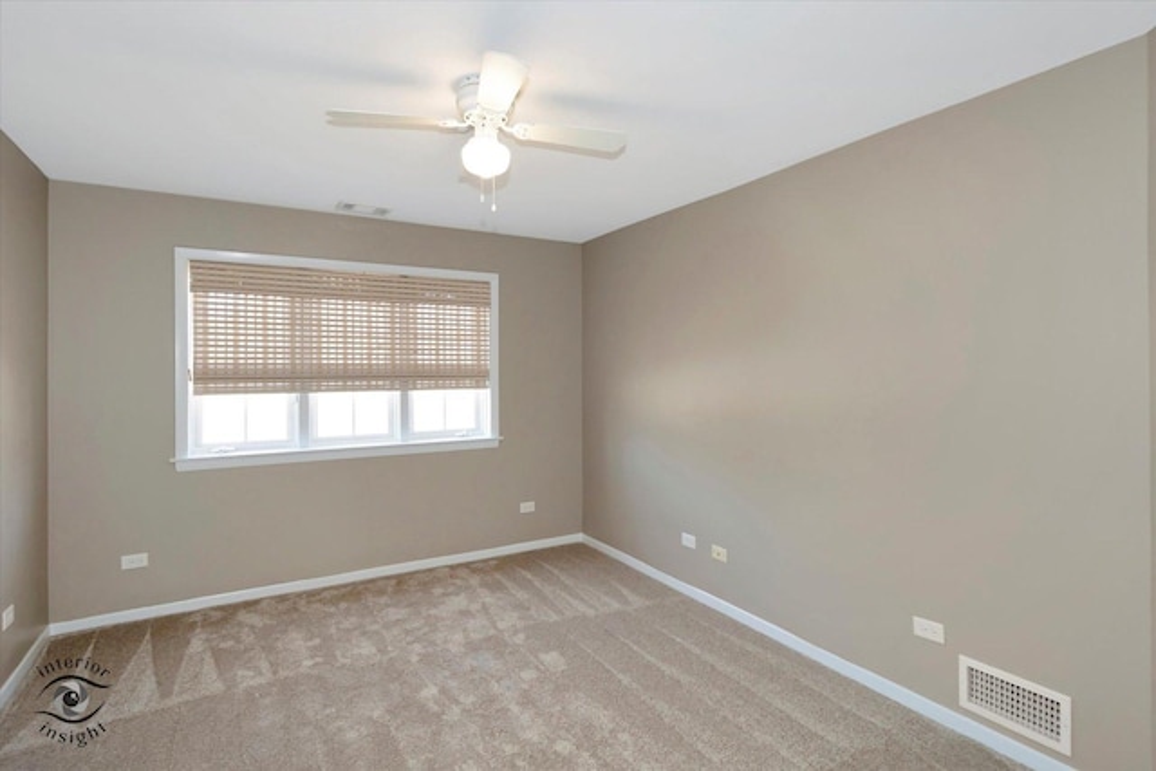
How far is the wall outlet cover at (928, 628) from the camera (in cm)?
260.9
